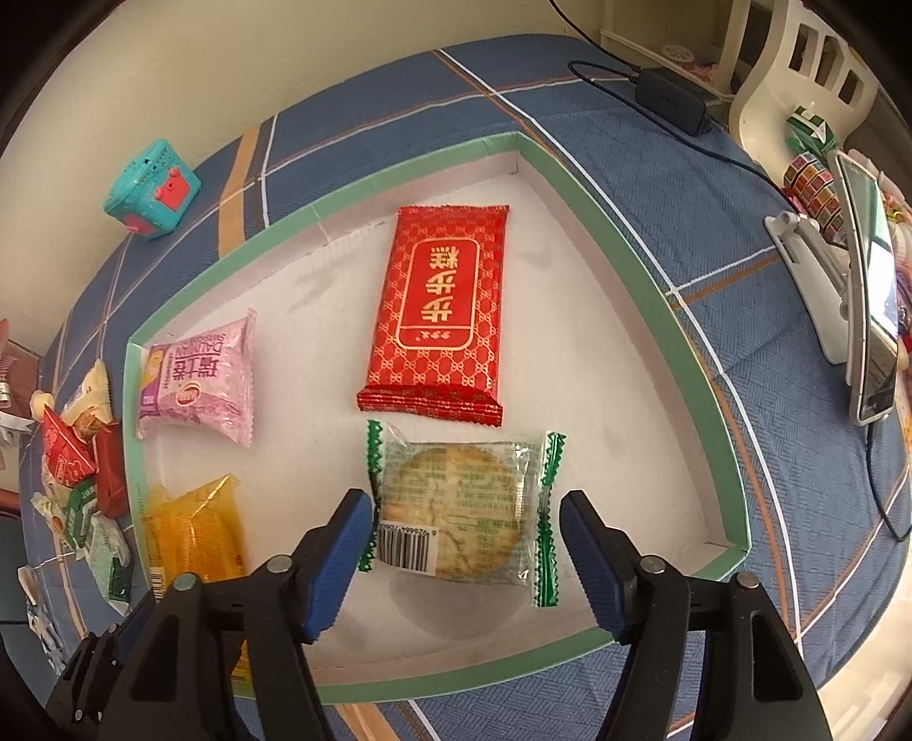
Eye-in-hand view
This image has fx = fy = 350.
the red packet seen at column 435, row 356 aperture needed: 5.3 cm
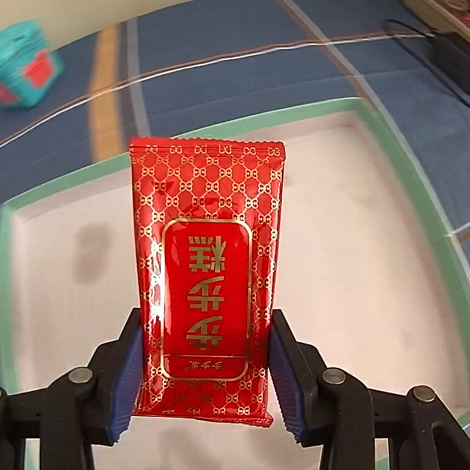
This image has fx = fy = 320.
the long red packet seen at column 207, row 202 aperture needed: 4.6 cm
